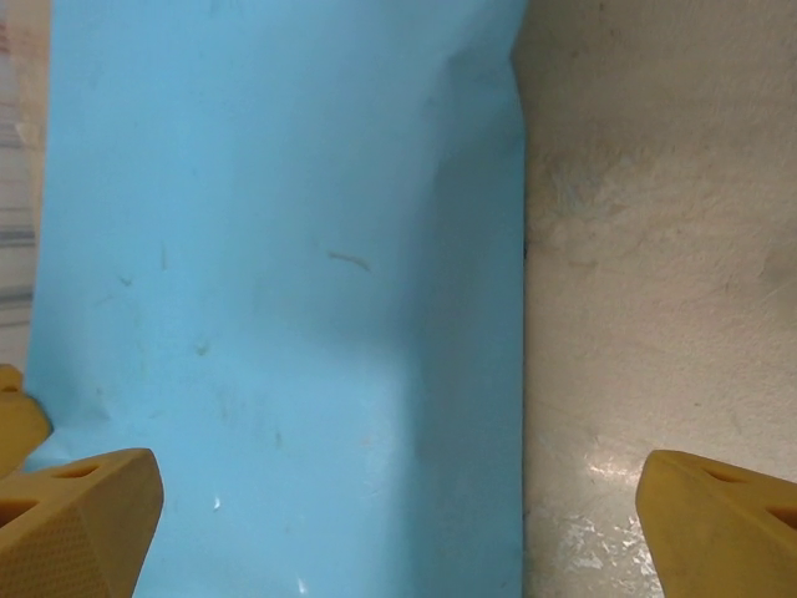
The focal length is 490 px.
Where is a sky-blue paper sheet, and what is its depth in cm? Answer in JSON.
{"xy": [278, 305], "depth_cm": 13.7}
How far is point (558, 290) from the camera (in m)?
0.16
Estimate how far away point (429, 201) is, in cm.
12.5
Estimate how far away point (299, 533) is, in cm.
14.2
